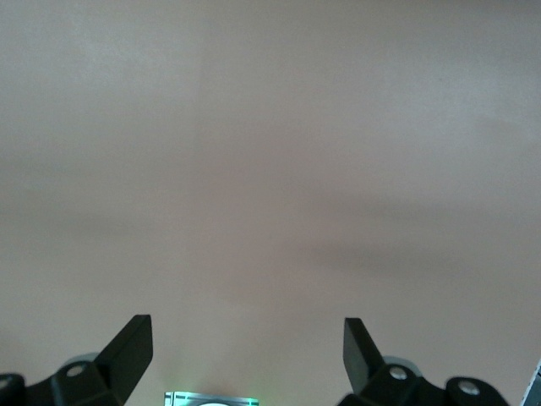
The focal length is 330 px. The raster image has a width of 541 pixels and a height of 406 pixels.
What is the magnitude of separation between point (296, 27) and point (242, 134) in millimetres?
183

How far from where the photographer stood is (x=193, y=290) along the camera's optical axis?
2.011 feet

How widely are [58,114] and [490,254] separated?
0.798 meters

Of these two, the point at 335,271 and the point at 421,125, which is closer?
the point at 421,125

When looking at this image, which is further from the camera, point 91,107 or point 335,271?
point 335,271

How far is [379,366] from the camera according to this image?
0.112 metres

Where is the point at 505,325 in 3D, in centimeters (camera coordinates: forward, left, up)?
(65.3, -46.9, -24.4)

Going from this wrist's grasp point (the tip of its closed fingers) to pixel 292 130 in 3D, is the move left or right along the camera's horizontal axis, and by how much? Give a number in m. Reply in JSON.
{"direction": "right", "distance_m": 0.043}

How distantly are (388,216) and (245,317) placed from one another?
12.95 inches

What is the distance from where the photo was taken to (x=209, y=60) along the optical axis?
1.669ft

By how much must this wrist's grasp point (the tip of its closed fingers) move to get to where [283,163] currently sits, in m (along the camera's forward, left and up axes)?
(0.391, -0.029, 0.129)

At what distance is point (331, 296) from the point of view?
62.4cm

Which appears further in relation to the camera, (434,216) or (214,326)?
(214,326)

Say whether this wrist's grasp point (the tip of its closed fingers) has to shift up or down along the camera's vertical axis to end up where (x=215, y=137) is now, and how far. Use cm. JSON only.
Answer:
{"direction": "up", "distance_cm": 17.0}

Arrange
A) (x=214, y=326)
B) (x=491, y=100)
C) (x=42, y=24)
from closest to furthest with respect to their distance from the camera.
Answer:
(x=42, y=24) → (x=491, y=100) → (x=214, y=326)

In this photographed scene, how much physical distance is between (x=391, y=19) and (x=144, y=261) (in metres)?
0.580

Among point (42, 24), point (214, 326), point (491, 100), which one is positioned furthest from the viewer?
point (214, 326)

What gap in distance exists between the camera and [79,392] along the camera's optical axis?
0.310 feet

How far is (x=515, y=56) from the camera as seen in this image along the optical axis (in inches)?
20.50

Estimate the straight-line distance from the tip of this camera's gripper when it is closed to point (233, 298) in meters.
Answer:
0.475

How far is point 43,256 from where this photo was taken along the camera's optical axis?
58.6 cm

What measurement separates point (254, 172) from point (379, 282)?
0.313 m

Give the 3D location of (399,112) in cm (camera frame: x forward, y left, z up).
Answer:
(53.8, -21.0, 15.2)

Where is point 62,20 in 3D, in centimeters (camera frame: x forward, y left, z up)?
(48.8, 31.7, 27.7)

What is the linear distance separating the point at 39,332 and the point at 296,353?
1.650 feet

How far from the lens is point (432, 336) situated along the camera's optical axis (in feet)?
2.147

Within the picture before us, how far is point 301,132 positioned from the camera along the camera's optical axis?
54.2 centimetres
